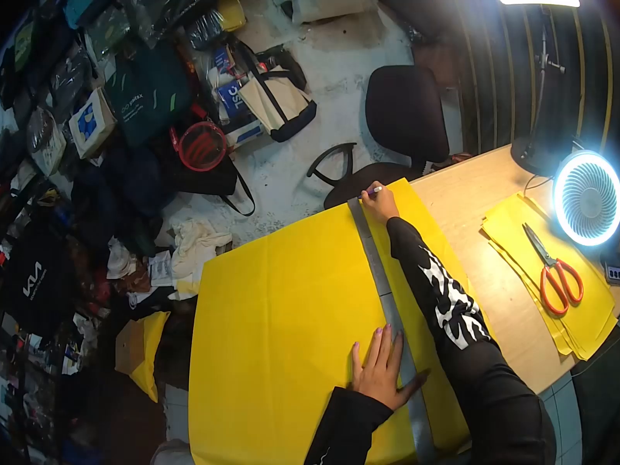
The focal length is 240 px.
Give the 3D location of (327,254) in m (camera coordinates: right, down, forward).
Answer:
(0.044, 0.057, 0.606)

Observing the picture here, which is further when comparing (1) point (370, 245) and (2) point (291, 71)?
(2) point (291, 71)

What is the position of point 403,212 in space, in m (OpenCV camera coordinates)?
(0.216, -0.048, 0.522)

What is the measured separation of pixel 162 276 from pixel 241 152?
98.7 cm

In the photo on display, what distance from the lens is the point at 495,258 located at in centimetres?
36.0

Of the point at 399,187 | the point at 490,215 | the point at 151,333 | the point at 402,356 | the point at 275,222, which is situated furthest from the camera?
the point at 275,222

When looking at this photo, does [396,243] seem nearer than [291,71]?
Yes

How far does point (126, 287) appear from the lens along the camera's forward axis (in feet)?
4.254

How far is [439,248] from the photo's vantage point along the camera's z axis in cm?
43.6

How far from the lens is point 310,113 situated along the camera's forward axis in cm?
100.6

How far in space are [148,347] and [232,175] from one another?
1.086 metres

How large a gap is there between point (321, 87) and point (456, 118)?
793mm

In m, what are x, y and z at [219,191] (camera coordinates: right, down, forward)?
(-0.481, -0.220, 1.190)

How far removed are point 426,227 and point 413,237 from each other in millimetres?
91

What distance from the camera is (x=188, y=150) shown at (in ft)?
2.898

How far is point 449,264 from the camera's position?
1.338ft

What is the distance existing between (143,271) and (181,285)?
36.4cm

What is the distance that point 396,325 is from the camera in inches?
14.80

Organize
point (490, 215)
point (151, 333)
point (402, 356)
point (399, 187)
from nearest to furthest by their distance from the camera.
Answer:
point (402, 356) < point (490, 215) < point (399, 187) < point (151, 333)

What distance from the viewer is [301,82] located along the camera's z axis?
2.982 ft

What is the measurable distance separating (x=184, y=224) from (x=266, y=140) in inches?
28.69

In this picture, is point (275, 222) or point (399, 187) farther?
point (275, 222)

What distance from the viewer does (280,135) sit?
3.024 ft
